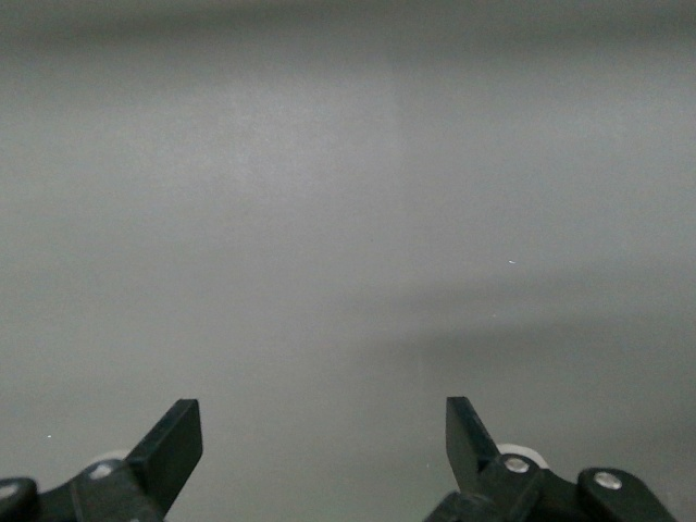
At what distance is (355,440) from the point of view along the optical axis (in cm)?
62.0

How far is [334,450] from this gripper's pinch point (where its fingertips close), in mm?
505

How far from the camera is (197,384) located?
2.000 ft

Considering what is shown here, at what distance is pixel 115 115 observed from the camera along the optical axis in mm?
553

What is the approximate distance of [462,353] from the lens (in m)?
0.60

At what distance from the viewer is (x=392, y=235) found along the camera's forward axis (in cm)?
57.2

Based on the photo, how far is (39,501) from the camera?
0.10m

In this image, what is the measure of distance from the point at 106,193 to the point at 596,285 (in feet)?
2.25

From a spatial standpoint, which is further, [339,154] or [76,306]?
[76,306]

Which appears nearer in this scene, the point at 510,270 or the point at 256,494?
the point at 510,270

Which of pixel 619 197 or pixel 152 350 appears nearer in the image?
pixel 619 197

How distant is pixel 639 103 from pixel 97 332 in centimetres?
80.1

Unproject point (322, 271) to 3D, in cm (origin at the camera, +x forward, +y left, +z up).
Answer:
(58.1, 4.0, -0.8)

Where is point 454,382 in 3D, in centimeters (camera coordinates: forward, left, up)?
(60.3, -14.7, -16.7)

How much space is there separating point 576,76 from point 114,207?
0.64m

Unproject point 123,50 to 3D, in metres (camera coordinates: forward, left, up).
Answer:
(0.541, 0.295, 0.279)

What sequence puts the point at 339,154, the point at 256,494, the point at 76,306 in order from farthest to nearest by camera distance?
the point at 256,494, the point at 76,306, the point at 339,154

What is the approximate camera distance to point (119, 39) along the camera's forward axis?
0.54m

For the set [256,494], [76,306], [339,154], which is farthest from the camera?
[256,494]

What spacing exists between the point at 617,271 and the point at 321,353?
425mm

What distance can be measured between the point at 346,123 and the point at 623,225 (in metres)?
0.40

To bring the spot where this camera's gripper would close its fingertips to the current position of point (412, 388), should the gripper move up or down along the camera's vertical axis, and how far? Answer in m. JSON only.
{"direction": "down", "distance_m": 0.115}

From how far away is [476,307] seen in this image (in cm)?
58.5

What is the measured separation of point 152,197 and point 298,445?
410 mm

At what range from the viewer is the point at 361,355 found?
0.60 meters

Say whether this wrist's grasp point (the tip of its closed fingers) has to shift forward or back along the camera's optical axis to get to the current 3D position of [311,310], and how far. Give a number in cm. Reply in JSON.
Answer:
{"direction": "forward", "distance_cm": 42.6}

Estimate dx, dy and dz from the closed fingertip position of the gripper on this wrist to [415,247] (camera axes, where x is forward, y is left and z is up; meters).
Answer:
(0.410, -0.098, 0.087)
